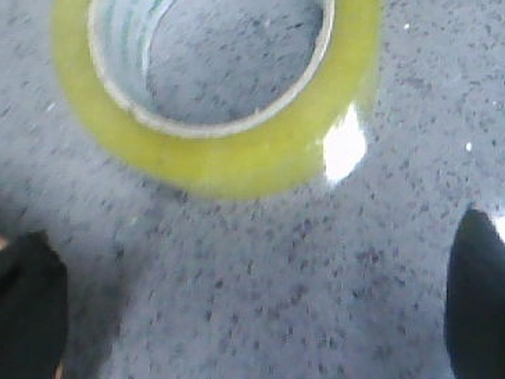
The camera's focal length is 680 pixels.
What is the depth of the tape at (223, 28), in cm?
22.7
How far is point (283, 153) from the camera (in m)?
0.208
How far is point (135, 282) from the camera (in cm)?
25.5
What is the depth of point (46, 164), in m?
0.272
